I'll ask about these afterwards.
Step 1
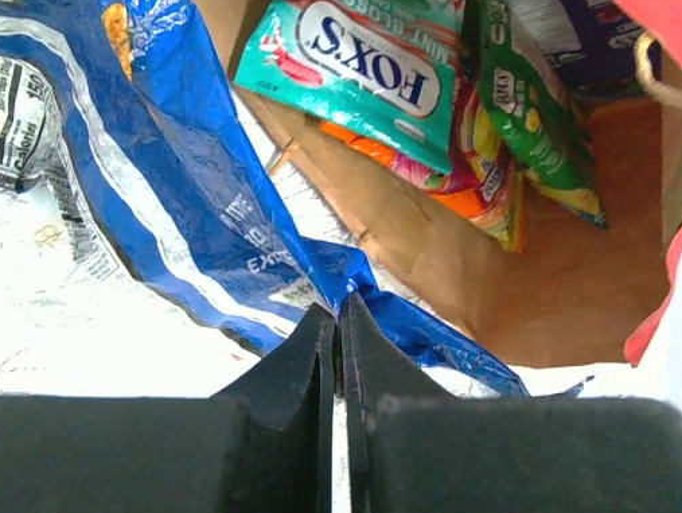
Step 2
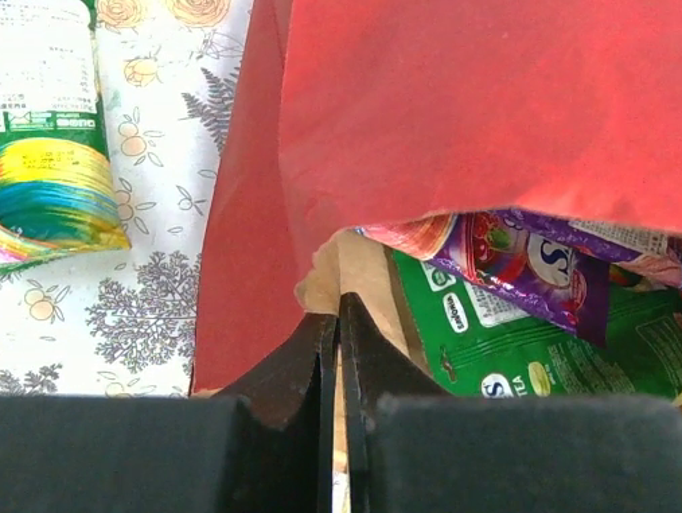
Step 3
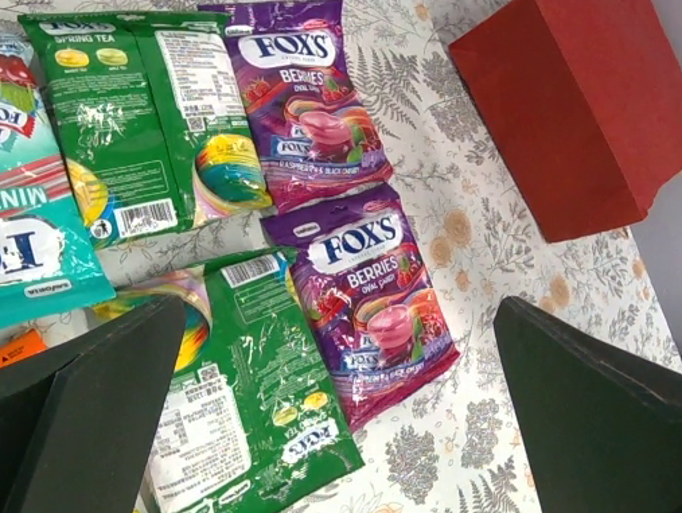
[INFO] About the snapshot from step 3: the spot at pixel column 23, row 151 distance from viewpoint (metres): 0.288
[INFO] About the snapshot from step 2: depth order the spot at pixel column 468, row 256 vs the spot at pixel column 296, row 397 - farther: spot at pixel column 468, row 256
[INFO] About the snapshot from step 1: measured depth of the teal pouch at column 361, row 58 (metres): 0.280
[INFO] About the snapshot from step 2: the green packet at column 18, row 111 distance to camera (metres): 0.242
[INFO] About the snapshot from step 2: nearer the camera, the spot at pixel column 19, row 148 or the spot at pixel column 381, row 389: spot at pixel column 381, row 389
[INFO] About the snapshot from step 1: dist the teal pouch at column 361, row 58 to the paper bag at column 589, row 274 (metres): 0.206
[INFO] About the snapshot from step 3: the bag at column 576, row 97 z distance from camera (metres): 0.513
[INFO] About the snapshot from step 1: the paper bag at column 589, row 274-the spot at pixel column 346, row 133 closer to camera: spot at pixel column 346, row 133
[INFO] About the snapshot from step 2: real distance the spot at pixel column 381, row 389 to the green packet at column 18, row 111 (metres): 0.241
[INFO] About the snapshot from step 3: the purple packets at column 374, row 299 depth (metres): 0.419
